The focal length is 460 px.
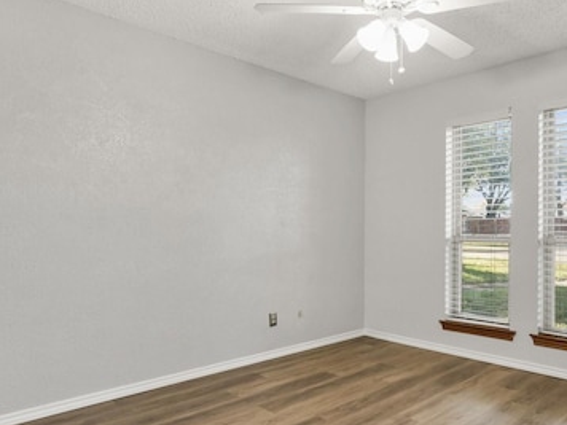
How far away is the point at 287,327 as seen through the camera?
449cm

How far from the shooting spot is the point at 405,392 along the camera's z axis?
10.8 ft

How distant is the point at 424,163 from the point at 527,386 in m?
2.35

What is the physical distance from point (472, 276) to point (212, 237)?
96.9 inches

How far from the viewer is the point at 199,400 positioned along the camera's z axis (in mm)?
3354

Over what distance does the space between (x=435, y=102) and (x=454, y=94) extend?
229 mm

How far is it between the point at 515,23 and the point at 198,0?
2.20 metres

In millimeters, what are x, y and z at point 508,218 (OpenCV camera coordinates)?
(2058, 57, 3926)

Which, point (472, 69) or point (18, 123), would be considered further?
point (472, 69)

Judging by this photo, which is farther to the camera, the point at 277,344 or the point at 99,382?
the point at 277,344

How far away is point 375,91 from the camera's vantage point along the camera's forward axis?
195 inches

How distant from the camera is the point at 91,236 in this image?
135 inches

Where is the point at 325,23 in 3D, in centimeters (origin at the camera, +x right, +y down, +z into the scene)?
(33, -136, 338)

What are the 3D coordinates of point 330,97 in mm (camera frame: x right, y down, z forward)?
(530, -1219, 4949)

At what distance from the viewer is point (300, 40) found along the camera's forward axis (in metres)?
3.72

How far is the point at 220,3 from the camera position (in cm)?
322

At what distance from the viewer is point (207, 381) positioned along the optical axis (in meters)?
3.76

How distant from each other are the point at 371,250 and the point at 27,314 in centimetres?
328

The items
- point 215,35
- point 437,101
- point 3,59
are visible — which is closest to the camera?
point 3,59

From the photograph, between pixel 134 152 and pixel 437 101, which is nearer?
pixel 134 152

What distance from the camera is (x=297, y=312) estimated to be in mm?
4573

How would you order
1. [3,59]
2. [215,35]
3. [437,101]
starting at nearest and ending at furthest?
[3,59], [215,35], [437,101]

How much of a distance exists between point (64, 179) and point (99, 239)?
46 cm
